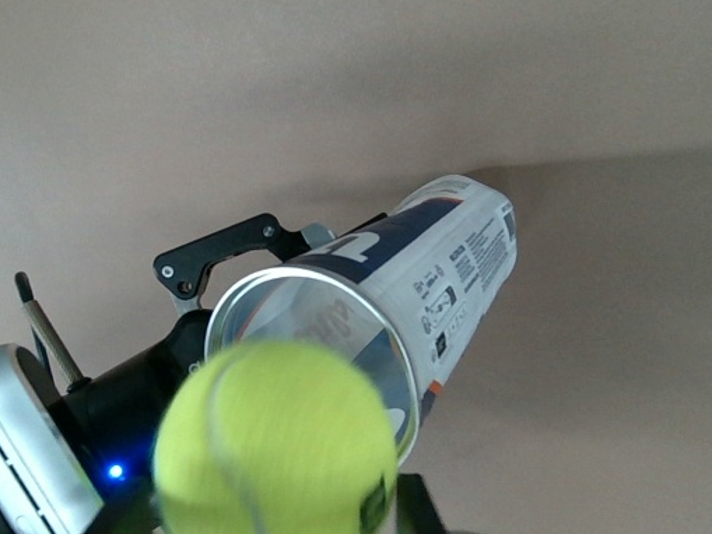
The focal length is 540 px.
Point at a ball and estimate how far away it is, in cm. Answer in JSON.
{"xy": [277, 471], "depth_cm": 13.0}
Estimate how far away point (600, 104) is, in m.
0.268
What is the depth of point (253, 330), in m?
0.179
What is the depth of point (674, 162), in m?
0.265
